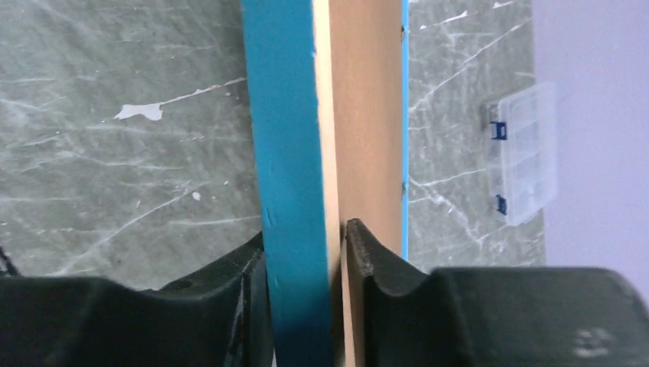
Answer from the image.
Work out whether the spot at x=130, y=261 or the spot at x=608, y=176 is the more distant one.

The spot at x=608, y=176, by depth.

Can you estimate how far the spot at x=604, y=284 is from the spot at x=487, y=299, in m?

I get 0.013 meters.

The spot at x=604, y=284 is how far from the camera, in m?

Close to 0.033 meters.

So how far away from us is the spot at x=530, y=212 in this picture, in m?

Roughly 0.546 meters from the viewpoint.

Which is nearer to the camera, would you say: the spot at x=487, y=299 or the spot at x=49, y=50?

The spot at x=487, y=299 sits closer.

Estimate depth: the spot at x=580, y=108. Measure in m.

Close to 0.527 meters.

